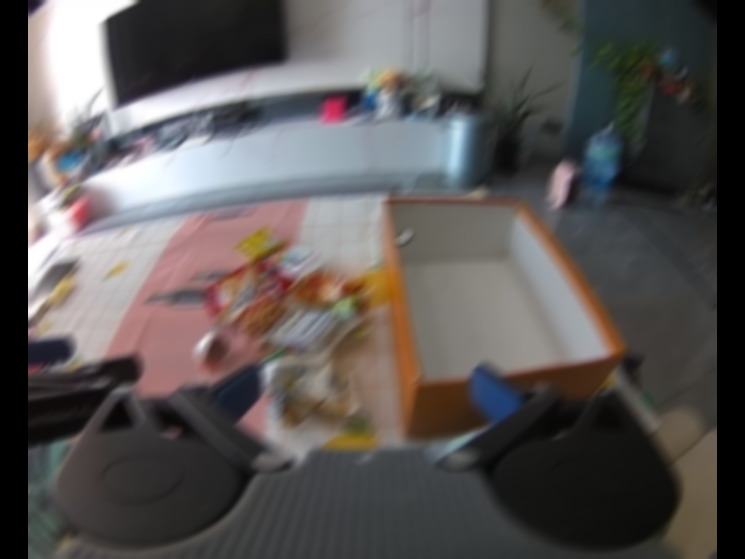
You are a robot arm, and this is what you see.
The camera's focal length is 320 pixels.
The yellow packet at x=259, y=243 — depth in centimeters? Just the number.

54.1

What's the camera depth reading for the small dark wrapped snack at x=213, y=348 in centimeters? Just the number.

34.5

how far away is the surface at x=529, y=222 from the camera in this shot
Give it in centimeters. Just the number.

42.3

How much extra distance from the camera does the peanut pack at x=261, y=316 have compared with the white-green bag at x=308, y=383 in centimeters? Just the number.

9.6

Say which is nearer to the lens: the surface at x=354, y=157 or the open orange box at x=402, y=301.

open orange box at x=402, y=301

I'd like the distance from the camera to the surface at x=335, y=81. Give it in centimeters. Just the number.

162.6

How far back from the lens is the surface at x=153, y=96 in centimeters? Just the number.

145.6

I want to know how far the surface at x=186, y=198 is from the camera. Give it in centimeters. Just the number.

167.8

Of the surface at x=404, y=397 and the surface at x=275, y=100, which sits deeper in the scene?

surface at x=275, y=100

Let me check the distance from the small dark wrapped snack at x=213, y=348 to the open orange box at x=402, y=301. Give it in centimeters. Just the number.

22.8

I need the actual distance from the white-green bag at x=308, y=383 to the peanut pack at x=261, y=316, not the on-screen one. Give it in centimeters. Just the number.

13.7

